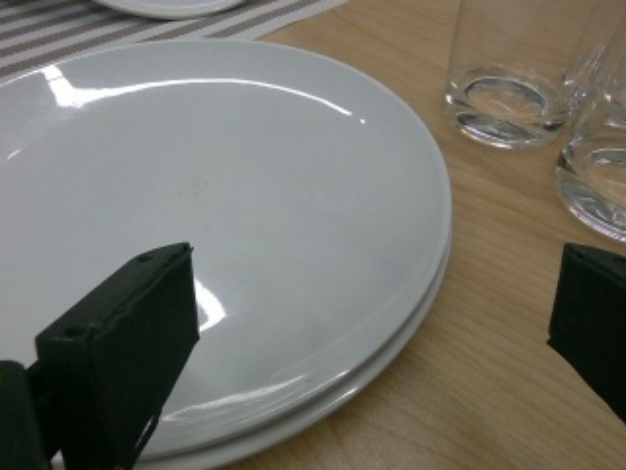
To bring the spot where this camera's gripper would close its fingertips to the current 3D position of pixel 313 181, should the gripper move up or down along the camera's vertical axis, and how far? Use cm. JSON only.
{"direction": "up", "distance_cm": 2.9}

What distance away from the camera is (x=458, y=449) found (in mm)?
118

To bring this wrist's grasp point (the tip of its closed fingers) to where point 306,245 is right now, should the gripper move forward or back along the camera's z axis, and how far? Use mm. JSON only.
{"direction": "forward", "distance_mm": 45}

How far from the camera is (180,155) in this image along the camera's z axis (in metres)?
0.189

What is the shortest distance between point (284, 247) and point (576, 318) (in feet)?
0.323

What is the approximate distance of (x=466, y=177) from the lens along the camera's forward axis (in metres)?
0.194

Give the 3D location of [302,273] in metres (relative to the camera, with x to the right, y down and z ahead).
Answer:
(-0.004, 0.013, 0.149)

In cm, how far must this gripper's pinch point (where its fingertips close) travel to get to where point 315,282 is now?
3.8

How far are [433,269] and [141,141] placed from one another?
14.0cm

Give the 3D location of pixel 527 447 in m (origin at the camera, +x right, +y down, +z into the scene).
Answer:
(0.062, 0.061, 0.118)

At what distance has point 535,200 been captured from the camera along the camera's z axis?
0.184 metres

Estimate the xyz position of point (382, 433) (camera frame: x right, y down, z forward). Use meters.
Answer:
(0.020, 0.057, 0.121)

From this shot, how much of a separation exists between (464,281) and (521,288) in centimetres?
2.1

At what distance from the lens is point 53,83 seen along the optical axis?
0.202 metres

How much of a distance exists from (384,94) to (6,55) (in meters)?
0.230

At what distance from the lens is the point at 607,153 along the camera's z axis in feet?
0.510

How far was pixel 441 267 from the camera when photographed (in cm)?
13.4

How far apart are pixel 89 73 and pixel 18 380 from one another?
0.635 feet

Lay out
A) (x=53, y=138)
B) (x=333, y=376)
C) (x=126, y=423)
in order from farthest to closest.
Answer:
(x=53, y=138) → (x=333, y=376) → (x=126, y=423)

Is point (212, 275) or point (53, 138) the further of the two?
point (53, 138)

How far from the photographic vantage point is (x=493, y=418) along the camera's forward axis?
12.4 cm

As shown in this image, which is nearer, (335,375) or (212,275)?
(335,375)

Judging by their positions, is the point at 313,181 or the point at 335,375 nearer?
the point at 335,375

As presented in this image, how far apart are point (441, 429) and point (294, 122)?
0.144 m

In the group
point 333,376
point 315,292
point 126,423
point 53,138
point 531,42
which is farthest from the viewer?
point 53,138

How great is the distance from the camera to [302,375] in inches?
4.30

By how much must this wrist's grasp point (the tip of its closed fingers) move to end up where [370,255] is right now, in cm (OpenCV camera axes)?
(0.5, 0.1, 3.8)
